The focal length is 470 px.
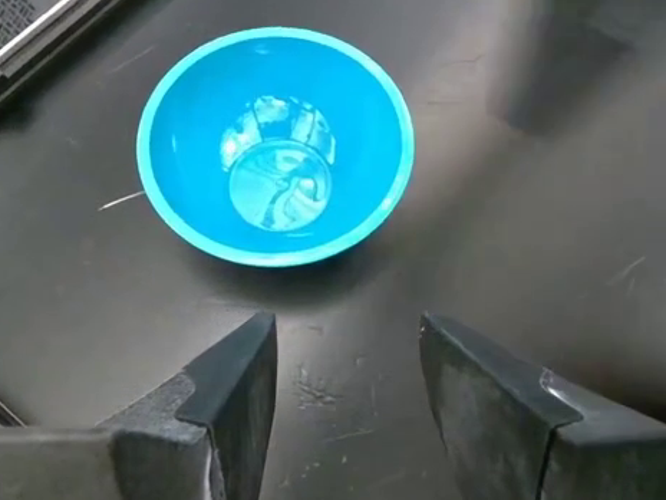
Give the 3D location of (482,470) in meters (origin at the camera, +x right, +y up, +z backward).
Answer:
(0.025, -0.036, -0.077)

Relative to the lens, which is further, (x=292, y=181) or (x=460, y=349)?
(x=292, y=181)

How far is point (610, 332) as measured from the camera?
1.042 feet

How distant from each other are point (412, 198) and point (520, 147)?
9.6 cm

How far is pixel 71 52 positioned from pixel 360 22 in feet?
0.781

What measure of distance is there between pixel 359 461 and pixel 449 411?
205 mm

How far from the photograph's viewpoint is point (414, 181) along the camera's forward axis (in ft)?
1.136

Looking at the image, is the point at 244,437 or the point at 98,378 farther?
the point at 98,378

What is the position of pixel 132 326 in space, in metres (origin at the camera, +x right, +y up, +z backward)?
(-0.128, -0.049, -0.288)

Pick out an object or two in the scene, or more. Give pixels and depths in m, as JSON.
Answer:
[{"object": "blue bowl", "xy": [274, 141], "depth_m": 0.332}]

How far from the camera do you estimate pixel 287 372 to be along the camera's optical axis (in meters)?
0.289

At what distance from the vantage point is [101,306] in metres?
0.291

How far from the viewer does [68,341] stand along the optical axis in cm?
28.0

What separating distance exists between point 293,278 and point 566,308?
186 millimetres

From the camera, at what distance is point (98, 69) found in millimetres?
360

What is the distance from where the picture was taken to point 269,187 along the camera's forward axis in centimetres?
32.4

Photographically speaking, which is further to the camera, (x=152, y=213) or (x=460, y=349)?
(x=152, y=213)

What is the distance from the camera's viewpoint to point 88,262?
11.91 inches
